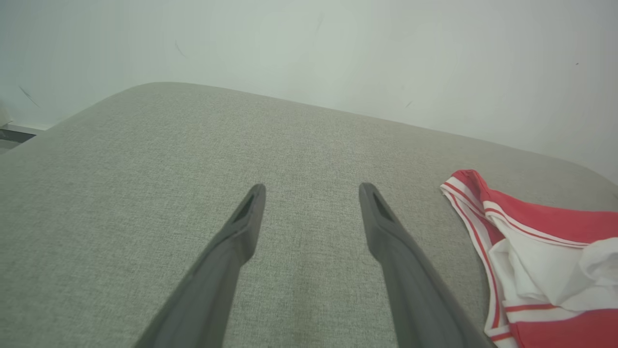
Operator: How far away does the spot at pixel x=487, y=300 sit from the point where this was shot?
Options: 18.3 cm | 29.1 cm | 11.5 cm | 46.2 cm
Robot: 18.3 cm
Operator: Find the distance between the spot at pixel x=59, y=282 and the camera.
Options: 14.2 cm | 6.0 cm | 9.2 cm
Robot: 14.2 cm
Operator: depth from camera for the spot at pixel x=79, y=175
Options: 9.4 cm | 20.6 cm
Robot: 20.6 cm
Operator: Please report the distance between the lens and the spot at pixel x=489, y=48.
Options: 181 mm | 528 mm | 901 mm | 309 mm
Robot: 528 mm
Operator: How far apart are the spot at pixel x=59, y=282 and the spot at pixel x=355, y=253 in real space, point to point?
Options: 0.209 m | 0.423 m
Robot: 0.209 m
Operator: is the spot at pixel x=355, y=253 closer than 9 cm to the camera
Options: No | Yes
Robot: No
